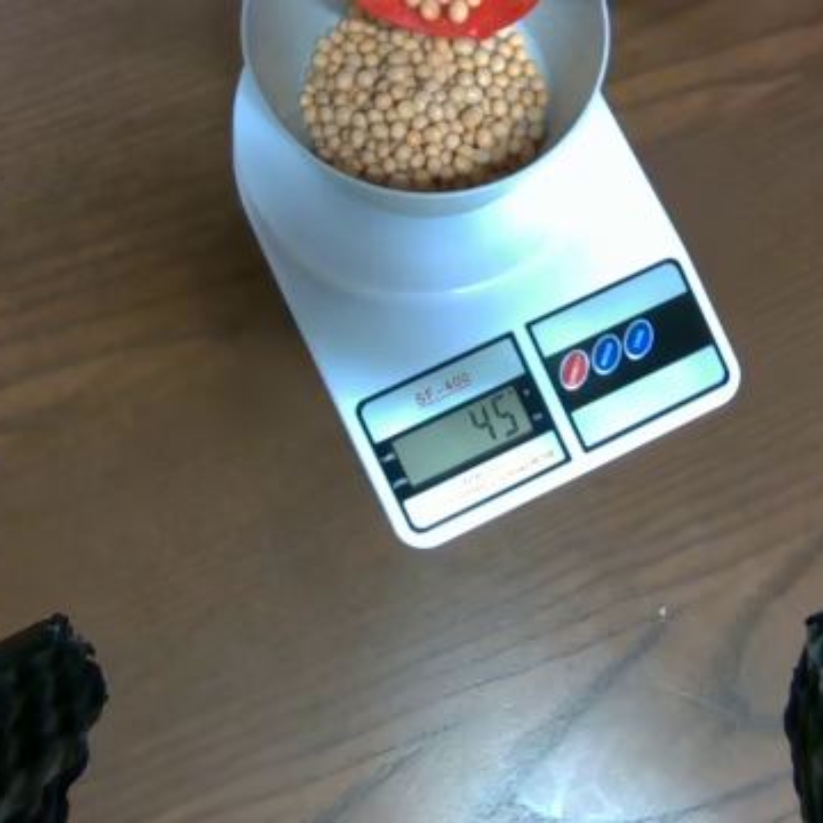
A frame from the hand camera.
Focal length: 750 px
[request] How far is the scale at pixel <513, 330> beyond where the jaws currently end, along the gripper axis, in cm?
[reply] about 20.3 cm
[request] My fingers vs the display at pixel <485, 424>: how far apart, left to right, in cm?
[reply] 1.4 cm to the right
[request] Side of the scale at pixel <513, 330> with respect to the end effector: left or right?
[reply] right
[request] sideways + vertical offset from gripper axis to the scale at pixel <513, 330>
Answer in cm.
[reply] 2.5 cm to the right; 2.6 cm down
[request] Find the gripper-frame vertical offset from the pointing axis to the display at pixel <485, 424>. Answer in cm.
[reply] 5.8 cm down
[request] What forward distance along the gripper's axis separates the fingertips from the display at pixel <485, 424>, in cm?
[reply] about 18.5 cm
